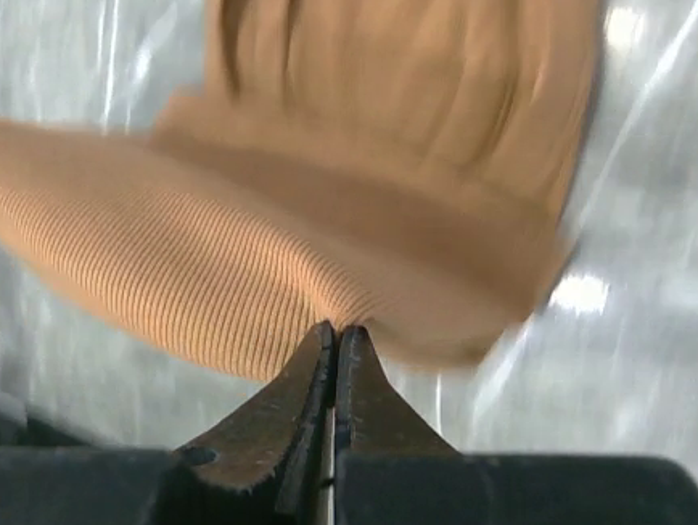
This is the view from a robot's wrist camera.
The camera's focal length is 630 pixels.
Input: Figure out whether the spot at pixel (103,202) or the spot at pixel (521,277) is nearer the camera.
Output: spot at pixel (103,202)
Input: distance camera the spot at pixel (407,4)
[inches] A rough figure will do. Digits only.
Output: 10
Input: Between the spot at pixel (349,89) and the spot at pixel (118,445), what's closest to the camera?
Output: spot at pixel (349,89)
